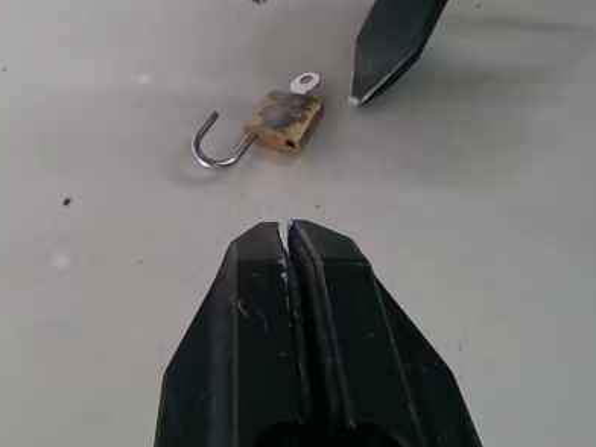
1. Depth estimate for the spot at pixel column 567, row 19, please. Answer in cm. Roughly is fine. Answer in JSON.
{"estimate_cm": 26}
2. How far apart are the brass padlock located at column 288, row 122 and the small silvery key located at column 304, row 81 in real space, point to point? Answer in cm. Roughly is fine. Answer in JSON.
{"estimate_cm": 3}
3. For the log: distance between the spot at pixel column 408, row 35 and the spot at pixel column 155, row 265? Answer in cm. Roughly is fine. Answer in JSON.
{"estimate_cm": 12}
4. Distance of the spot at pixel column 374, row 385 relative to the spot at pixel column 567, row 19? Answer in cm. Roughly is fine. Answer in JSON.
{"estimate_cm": 25}
